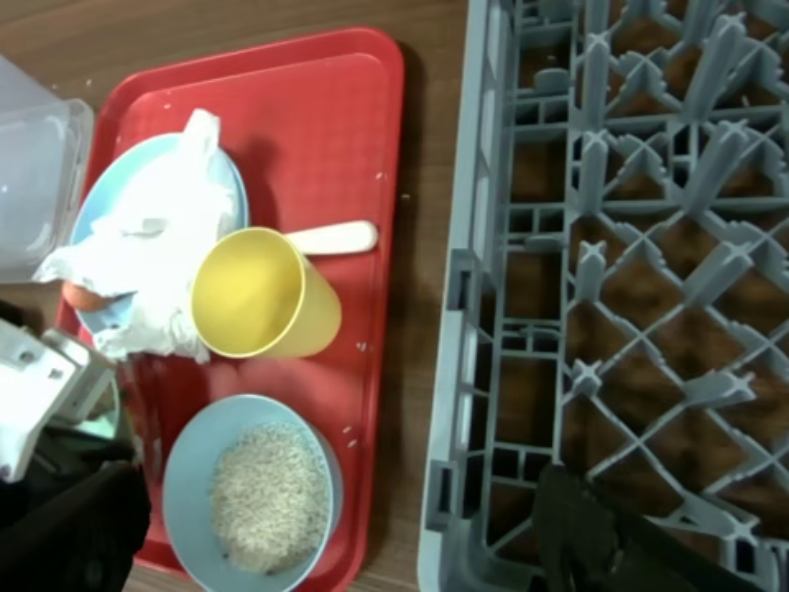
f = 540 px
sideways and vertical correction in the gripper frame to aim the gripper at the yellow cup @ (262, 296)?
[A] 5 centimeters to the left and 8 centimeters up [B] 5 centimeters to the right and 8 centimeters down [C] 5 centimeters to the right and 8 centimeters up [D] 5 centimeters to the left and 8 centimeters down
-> [D] 5 centimeters to the left and 8 centimeters down
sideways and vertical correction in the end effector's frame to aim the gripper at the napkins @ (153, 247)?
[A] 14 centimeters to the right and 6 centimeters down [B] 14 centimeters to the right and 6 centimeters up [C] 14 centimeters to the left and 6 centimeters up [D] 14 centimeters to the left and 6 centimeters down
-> [D] 14 centimeters to the left and 6 centimeters down
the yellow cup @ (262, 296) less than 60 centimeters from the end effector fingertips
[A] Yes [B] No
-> [A] Yes
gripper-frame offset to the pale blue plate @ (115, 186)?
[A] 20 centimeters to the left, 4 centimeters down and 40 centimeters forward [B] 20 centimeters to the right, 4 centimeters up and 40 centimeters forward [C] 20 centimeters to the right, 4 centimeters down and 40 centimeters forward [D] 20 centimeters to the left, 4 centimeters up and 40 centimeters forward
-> [A] 20 centimeters to the left, 4 centimeters down and 40 centimeters forward
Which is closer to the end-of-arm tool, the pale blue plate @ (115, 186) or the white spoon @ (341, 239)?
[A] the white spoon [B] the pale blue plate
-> [A] the white spoon
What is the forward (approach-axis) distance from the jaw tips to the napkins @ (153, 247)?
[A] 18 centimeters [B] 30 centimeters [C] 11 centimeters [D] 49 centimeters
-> [B] 30 centimeters
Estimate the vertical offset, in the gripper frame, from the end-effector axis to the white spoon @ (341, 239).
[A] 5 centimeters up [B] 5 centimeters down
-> [B] 5 centimeters down
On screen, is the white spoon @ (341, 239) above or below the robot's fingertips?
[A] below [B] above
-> [B] above
